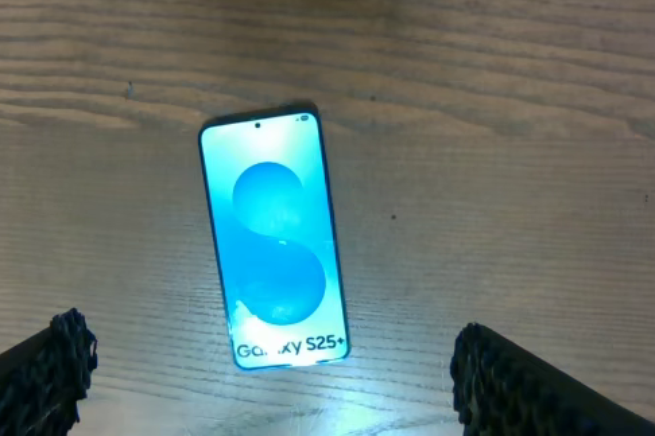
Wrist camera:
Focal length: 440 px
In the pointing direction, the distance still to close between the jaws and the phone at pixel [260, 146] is 7 in.
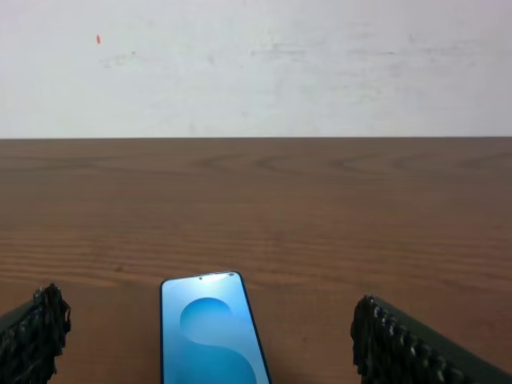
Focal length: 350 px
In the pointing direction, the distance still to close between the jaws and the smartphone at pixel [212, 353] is 4 in.
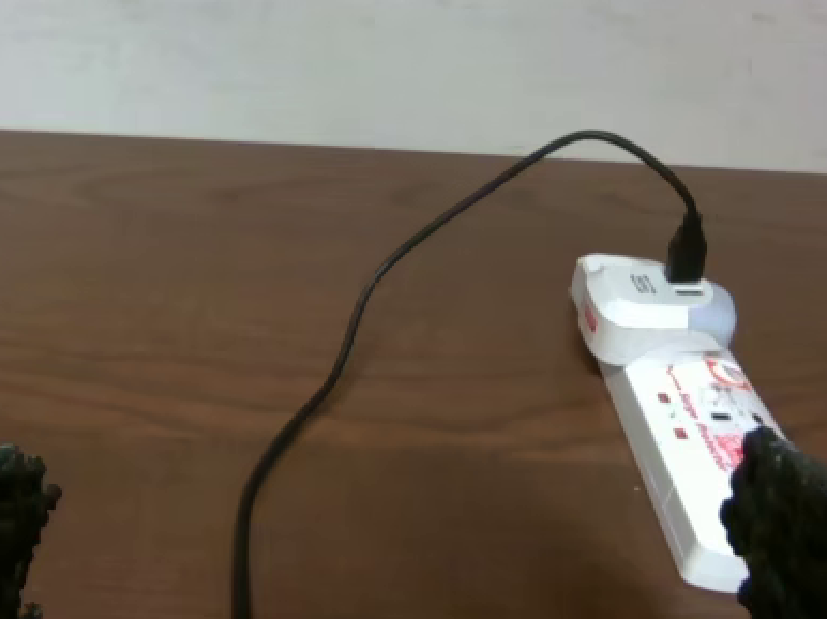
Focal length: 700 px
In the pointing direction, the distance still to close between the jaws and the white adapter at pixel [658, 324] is 9 in.
